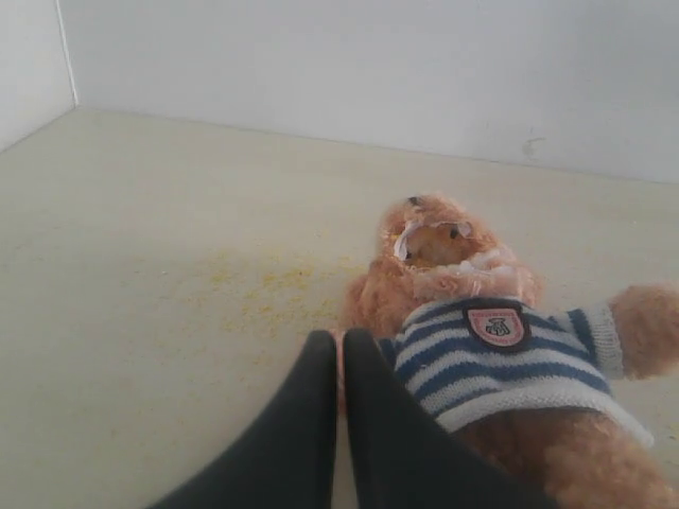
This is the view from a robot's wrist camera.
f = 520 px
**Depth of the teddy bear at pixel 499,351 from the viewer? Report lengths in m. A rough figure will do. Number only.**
0.24

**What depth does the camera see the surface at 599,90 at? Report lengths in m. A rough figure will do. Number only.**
0.57

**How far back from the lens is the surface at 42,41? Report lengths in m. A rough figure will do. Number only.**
0.60

